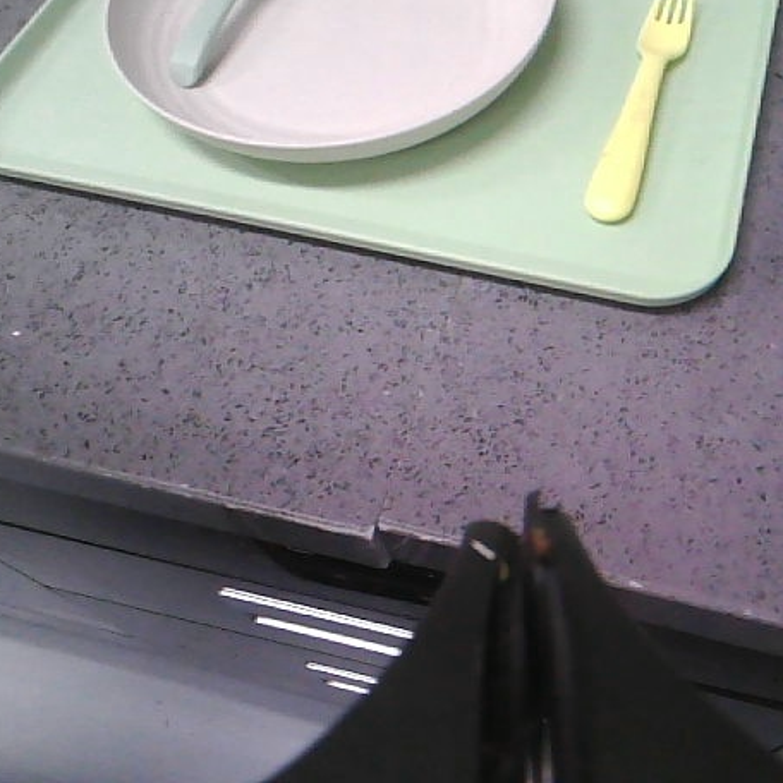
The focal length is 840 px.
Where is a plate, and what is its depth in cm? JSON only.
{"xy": [356, 57], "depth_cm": 43.7}
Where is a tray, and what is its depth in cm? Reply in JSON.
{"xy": [485, 200], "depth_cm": 38.7}
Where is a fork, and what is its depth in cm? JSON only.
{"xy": [668, 26], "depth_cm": 44.0}
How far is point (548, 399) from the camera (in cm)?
33.5
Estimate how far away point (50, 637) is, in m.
1.203
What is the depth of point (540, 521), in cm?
10.9
